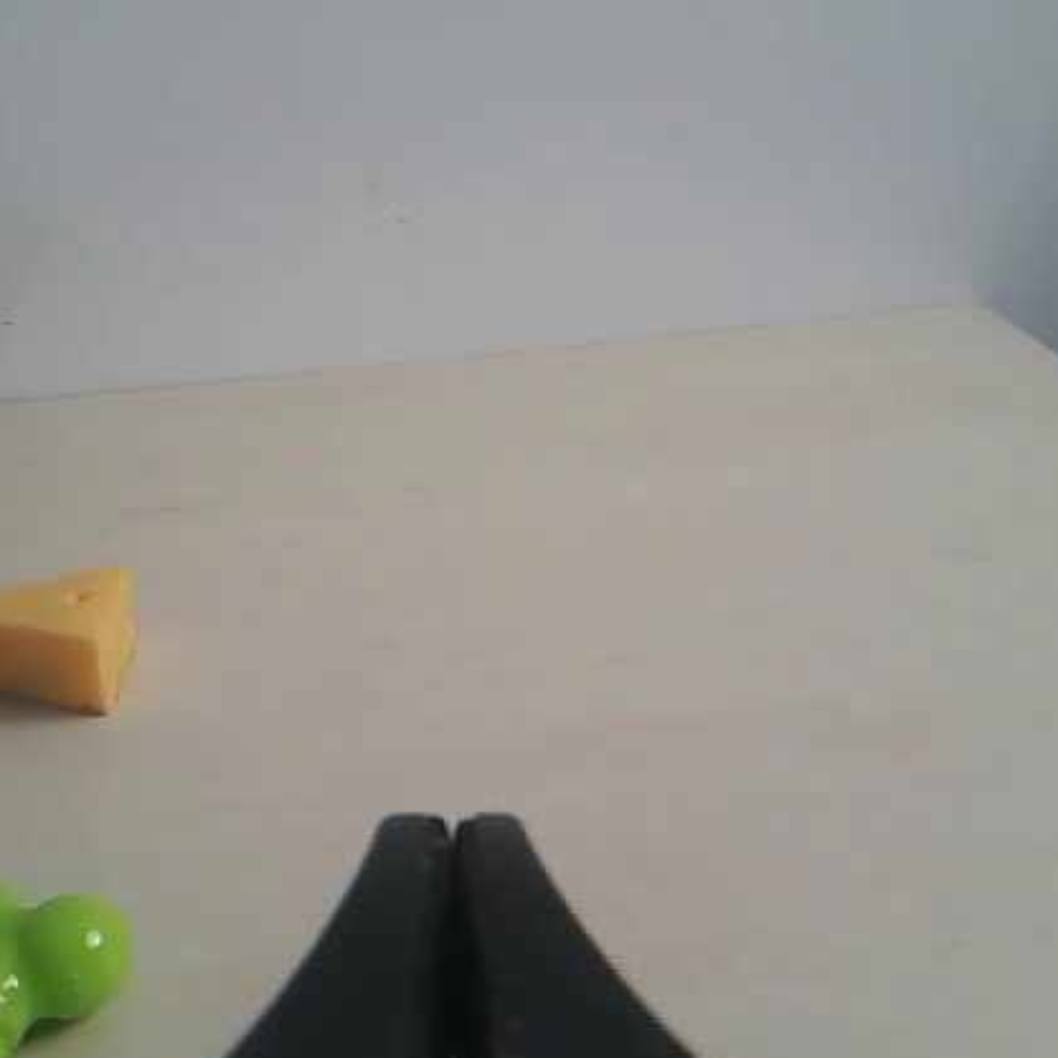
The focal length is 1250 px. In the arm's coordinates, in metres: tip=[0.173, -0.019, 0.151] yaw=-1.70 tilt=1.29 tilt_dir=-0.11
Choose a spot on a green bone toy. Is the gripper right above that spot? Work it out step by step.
Green bone toy: pixel (1, 965)
Spot straight below the gripper: below the picture
Gap right in the picture ≈ -0.114 m
Gap up in the picture ≈ 0.113 m
Picture right, in the arm's axes = (cos(yaw), sin(yaw)) = (cos(-1.70), sin(-1.70)) = (-0.129, -0.992)
Picture up, in the arm's axes = (-sin(yaw), cos(yaw)) = (0.992, -0.129)
Move = gap right · picture right + gap up · picture up = -0.114 · (-0.129, -0.992) + 0.113 · (0.992, -0.129) = (0.127, 0.099) m
New position = tip + move = (0.173, -0.019) + (0.127, 0.099) = (0.300, 0.080) m
Distance to move = √(0.127² + 0.099²) = 0.161 m
Lined up (within 0.02 m)? 0.161 ≥ 0.02, so no
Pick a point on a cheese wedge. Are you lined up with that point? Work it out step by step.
Cheese wedge: pixel (52, 640)
Spot straight below the gripper: below the picture
Gap right in the picture ≈ -0.137 m
Gap up in the picture ≈ 0.248 m
Picture right, in the arm's axes = (cos(yaw), sin(yaw)) = (cos(-1.70), sin(-1.70)) = (-0.129, -0.992)
Picture up, in the arm's axes = (-sin(yaw), cos(yaw)) = (0.992, -0.129)
Move = gap right · picture right + gap up · picture up = -0.137 · (-0.129, -0.992) + 0.248 · (0.992, -0.129) = (0.264, 0.104) m
New position = tip + move = (0.173, -0.019) + (0.264, 0.104) = (0.437, 0.085) m
Distance to move = √(0.264² + 0.104²) = 0.284 m
Lined up (within 0.02 m)? 0.284 ≥ 0.02, so no
